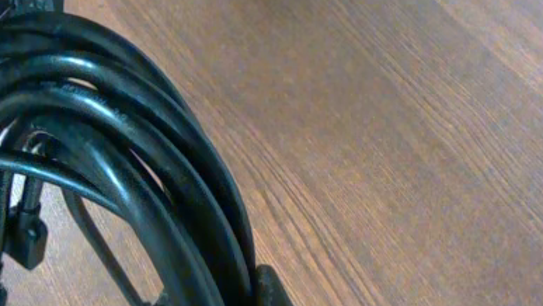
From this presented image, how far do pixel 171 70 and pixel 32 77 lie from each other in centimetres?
34.2

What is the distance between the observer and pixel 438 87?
0.431 metres

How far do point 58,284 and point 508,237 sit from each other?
0.353 m

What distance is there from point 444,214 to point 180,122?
33.9 centimetres

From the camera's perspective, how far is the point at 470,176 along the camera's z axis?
399mm

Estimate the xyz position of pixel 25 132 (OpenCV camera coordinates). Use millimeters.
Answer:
(-53, -4, 94)

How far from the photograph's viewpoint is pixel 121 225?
0.361m

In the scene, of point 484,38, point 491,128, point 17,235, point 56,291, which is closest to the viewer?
point 17,235

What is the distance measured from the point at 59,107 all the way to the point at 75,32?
0.050 feet

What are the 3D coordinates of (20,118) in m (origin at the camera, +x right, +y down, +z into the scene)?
(-0.054, -0.007, 0.093)

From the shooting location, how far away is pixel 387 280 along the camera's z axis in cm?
36.1

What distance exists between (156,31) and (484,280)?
1.171ft

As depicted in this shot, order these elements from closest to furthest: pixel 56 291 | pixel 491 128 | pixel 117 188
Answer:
pixel 117 188 → pixel 56 291 → pixel 491 128

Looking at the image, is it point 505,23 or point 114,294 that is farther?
point 505,23

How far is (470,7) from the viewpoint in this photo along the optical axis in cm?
47.1

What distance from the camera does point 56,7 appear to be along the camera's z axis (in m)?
0.124

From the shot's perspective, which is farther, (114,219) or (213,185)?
(114,219)

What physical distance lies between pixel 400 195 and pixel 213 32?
229mm

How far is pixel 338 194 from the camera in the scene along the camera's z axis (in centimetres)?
38.5

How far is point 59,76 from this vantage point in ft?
0.283

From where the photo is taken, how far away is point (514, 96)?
0.432 m

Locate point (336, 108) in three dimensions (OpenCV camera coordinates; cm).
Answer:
(5.7, -4.0, 41.5)

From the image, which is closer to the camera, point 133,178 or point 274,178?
point 133,178
